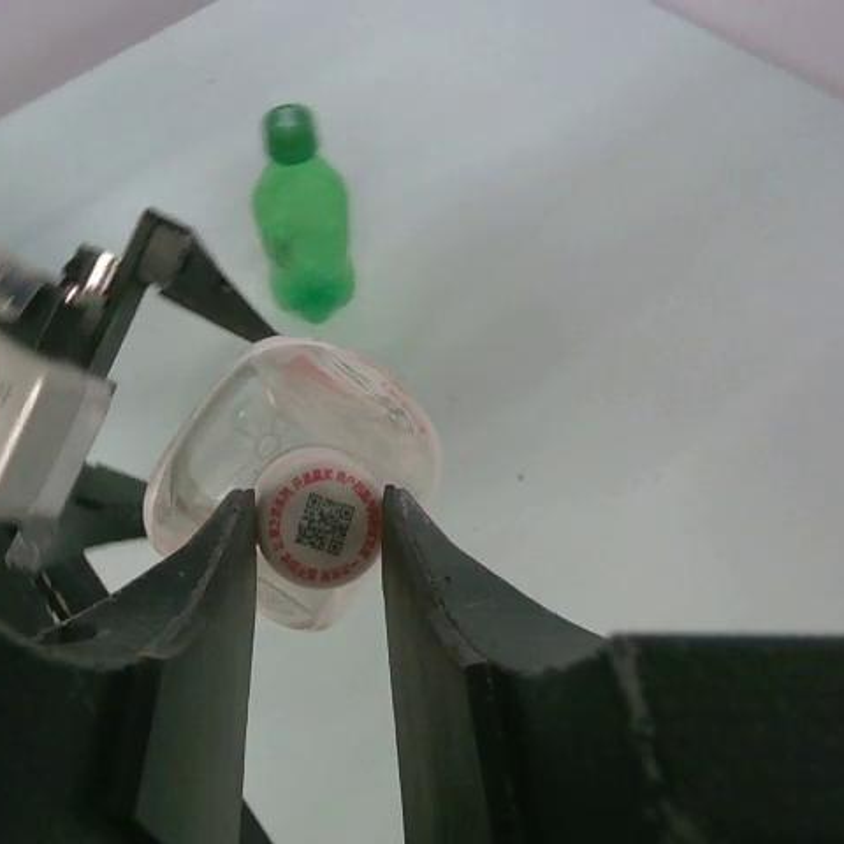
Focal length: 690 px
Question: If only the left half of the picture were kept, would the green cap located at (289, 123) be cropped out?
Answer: no

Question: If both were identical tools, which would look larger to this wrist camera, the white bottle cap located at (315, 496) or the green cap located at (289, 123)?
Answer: the white bottle cap

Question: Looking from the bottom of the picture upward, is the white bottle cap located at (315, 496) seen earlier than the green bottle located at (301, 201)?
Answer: yes

